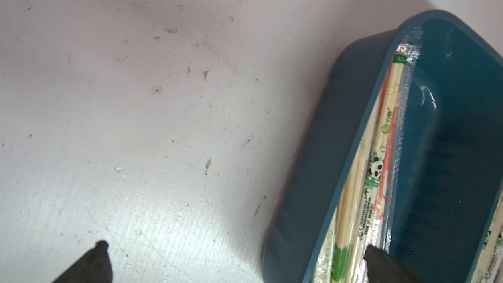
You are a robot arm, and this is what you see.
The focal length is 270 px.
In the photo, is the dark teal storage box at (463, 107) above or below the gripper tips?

above

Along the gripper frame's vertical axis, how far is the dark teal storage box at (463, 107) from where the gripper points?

0.020 meters down

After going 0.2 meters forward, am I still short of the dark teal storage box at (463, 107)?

no

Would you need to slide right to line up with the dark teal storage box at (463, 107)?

yes

